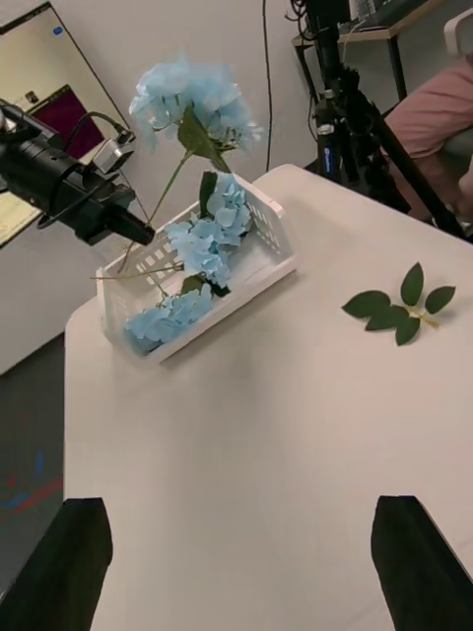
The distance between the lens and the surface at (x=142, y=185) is 222.5 cm.
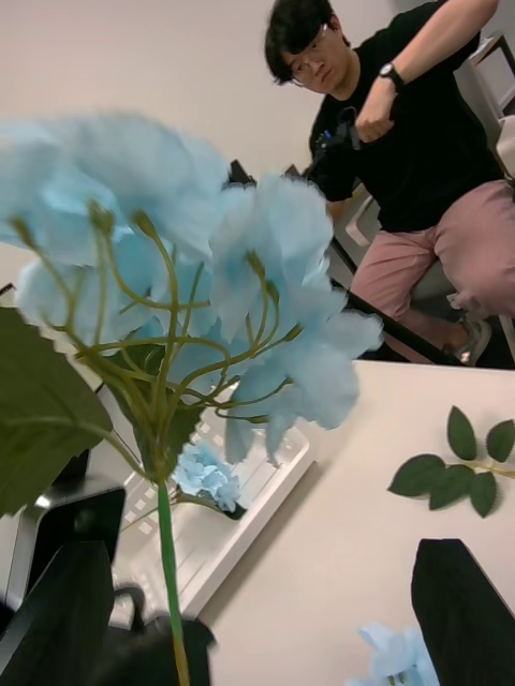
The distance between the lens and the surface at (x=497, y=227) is 114.0 cm.
